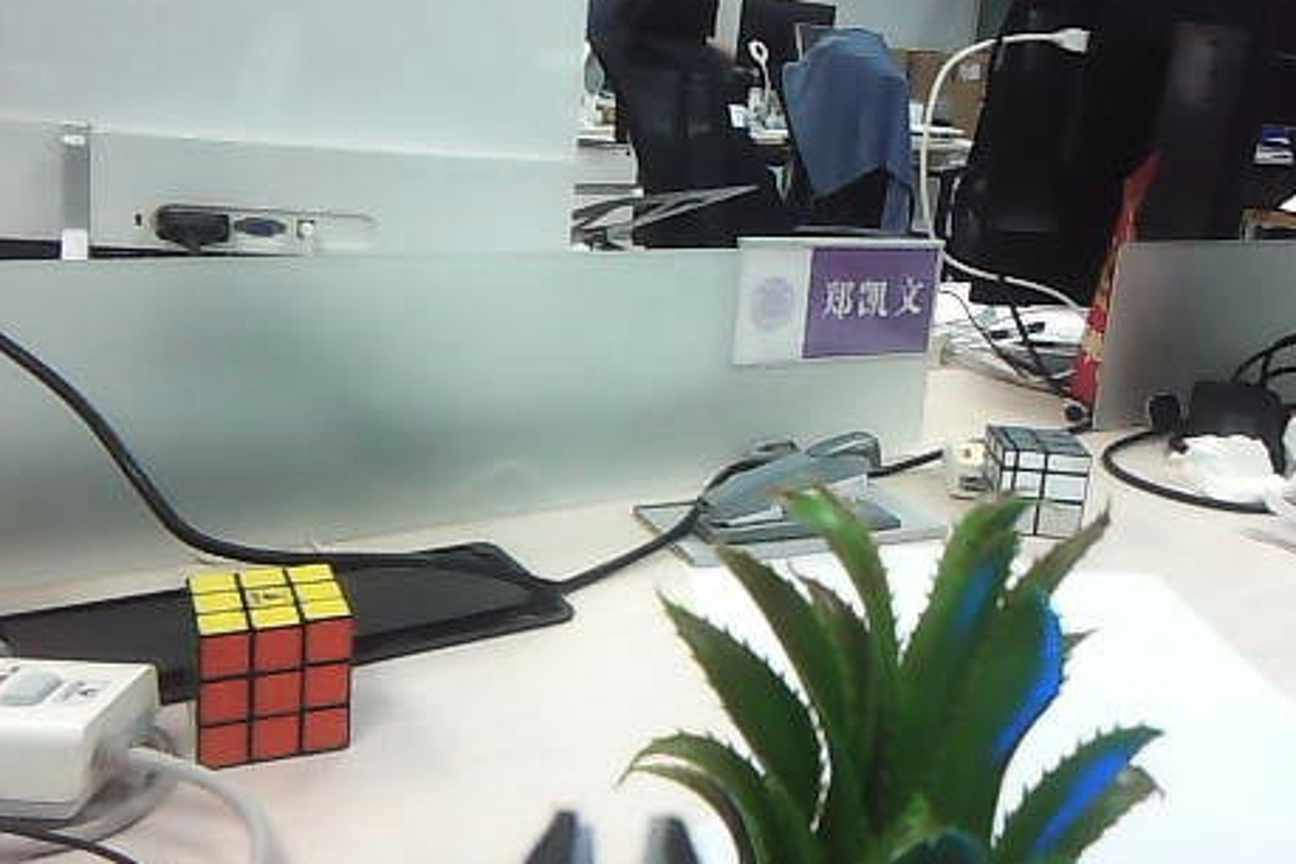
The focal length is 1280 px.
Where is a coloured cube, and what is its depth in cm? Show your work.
Location: (278, 628)
Edges: (269, 570), (278, 759)
Size in the image = √((278 - 269)² + (759 - 570)²) = 189 px
Real size ≈ 7.6 cm
Depth = focal length × real size / size in the image = 1280 × 7.6 / 189 = 51.5 cm
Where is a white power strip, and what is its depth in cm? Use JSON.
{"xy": [7, 735], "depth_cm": 43.7}
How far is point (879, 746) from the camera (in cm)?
20.2
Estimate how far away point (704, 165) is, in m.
2.635
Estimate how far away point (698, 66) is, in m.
2.738
